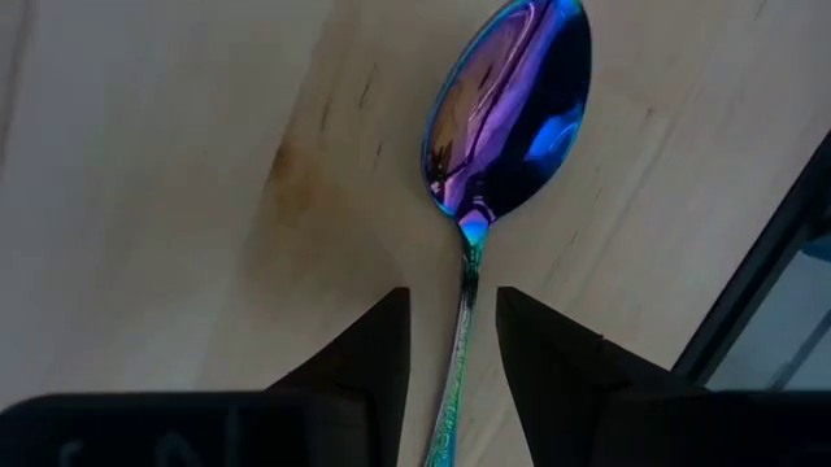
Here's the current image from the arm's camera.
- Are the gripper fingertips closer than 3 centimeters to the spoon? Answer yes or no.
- No
